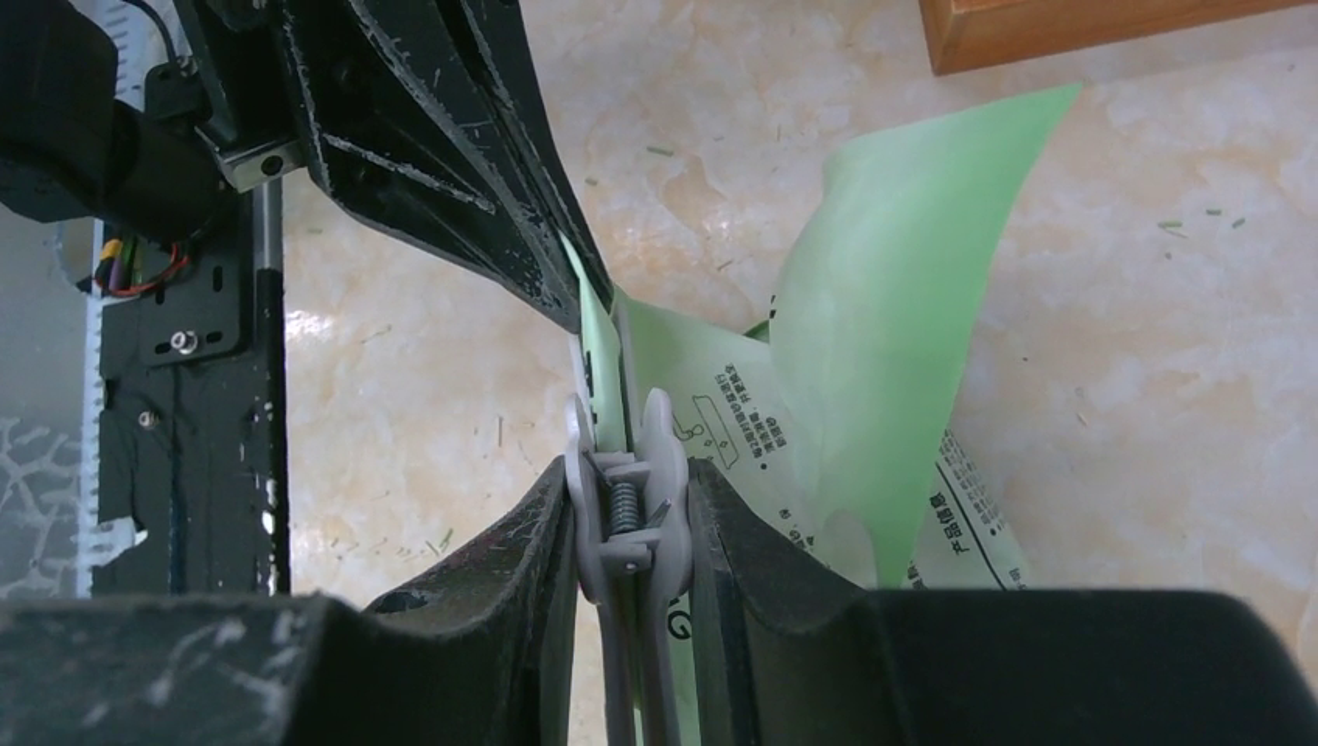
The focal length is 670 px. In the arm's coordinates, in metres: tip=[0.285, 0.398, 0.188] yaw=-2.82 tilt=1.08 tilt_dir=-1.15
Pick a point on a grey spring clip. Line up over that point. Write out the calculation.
Grey spring clip: pixel (627, 498)
Going straight down, the gripper lands at: (641, 470)
Error right in the image ≈ -0.001 m
Error up in the image ≈ -0.006 m
Image right, in the arm's axes = (cos(yaw), sin(yaw)) = (cos(-2.82), sin(-2.82)) = (-0.949, -0.316)
Image up, in the arm's axes = (-sin(yaw), cos(yaw)) = (0.316, -0.949)
Move = error right × image right + error up × image up = -0.001 × (-0.949, -0.316) + (-0.006) × (0.316, -0.949) = (-0.001, 0.006) m
New position = tip + move = (0.285, 0.398) + (-0.001, 0.006) = (0.284, 0.404) m
Length of the move = √((-0.001)² + 0.006²) = 0.006 m
Lined up already (within 0.02 m)? 0.006 < 0.02, so yes
